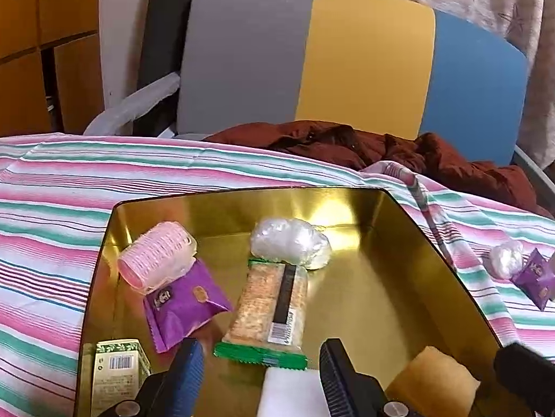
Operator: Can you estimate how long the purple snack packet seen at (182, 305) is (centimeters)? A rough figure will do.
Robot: 6 centimetres
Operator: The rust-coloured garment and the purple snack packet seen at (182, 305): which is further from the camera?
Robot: the rust-coloured garment
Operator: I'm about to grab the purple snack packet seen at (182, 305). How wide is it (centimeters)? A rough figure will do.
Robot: 4 centimetres
